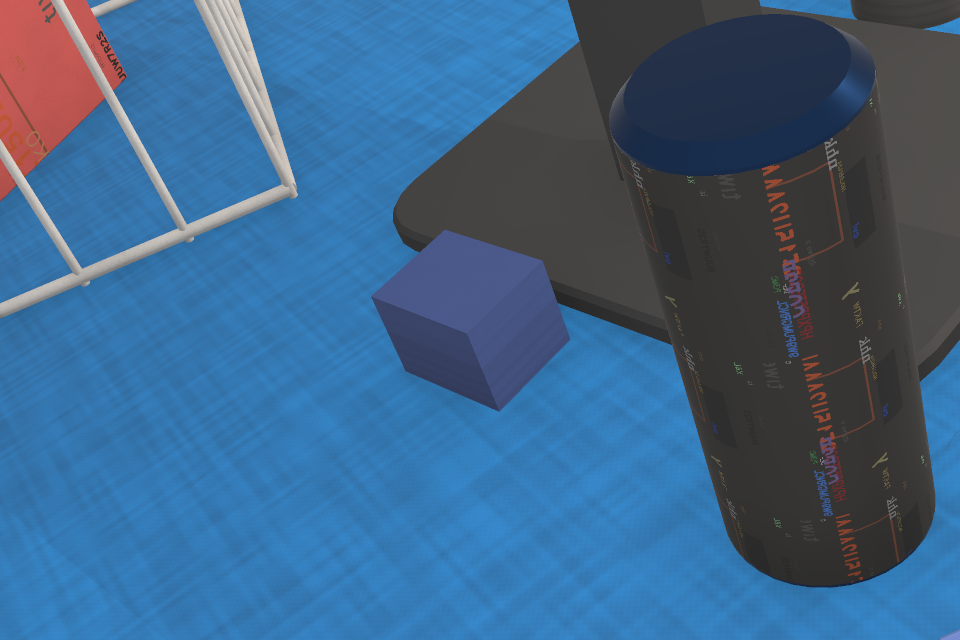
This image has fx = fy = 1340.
Range to the can at pixel [784, 289] in millimeters? Roughly is fine.

approx. 266 mm

Which is farther away in this picture, pixel [207, 17] or pixel [426, 278]?

pixel [207, 17]

Is the block at pixel [472, 318] at less than 700 mm from the camera?

yes

how far the can at pixel [784, 289] from the block at pixel [472, 318]
Give it in millimeters. Roughly is fine.

approx. 147 mm

Which one is farther, camera-wise: pixel [698, 238] or pixel [492, 149]?

pixel [492, 149]

Calculate the distance from pixel [492, 149] to pixel [426, 278]. Give it in millimeters. Roughly is fine.

approx. 107 mm

Guess how far pixel [419, 470] is from the lens. Give it in millimeters. Roughly is fine.

approx. 406 mm

